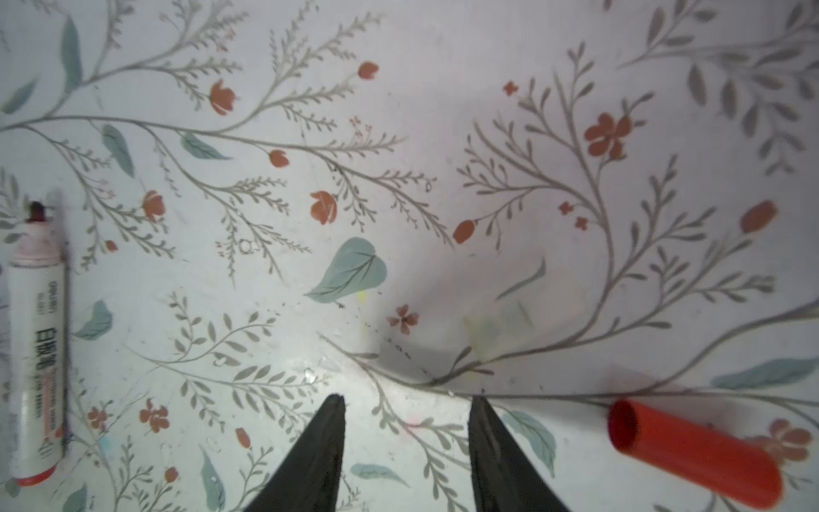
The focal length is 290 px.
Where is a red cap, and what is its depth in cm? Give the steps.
Position in the image: (690, 452)
Edges: (685, 479), (706, 427)
Size in pixels = √((706 − 685)² + (479 − 427)²) = 56 px
Actual size ≈ 1.6 cm
Depth = focal length × actual size / size in pixels = 290 × 1.6 / 56 = 8.3 cm
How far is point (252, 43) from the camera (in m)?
0.105
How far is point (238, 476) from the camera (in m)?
0.132
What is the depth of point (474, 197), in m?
0.098
